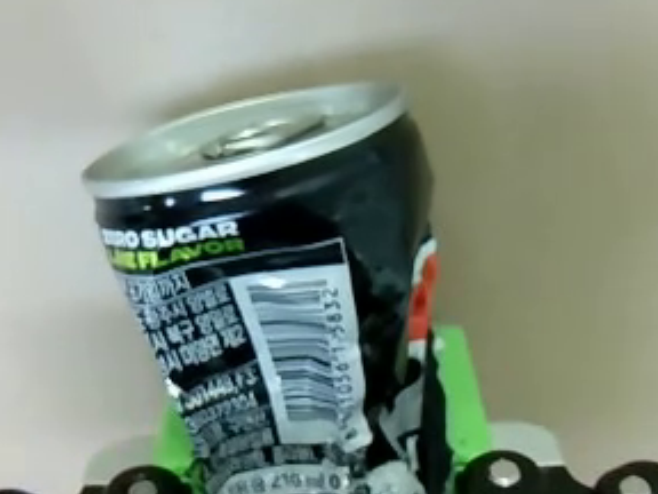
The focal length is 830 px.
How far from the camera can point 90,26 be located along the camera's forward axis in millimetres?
142

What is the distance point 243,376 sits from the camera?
4.51 inches

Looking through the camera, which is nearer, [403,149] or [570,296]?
[403,149]

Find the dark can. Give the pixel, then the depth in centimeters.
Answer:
(263,291), 11.1 centimeters

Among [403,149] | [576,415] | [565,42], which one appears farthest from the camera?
[576,415]

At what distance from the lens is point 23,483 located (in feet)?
0.566

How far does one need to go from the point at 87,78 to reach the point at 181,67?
18mm

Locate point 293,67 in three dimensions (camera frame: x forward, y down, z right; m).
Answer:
(0.144, -0.031, -0.006)

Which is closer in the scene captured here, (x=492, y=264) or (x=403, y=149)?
(x=403, y=149)

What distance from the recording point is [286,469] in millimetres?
119

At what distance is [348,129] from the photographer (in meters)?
0.109

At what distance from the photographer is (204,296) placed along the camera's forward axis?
0.111 metres

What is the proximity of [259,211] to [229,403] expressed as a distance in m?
0.028

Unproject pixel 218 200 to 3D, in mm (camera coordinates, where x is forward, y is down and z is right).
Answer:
(106, -6, -14)

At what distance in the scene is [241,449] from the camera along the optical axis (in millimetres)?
118

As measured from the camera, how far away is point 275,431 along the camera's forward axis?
0.386ft

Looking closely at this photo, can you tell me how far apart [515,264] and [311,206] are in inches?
2.36

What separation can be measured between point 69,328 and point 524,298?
0.089 meters
